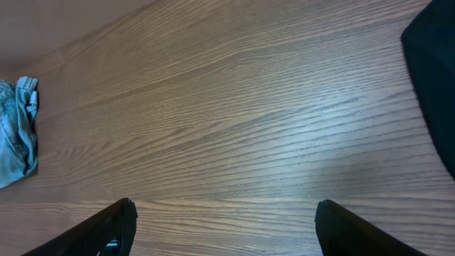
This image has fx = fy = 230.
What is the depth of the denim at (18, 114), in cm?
59.1
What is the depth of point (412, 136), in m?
0.260
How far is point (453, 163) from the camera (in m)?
0.239
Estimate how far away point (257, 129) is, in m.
0.339
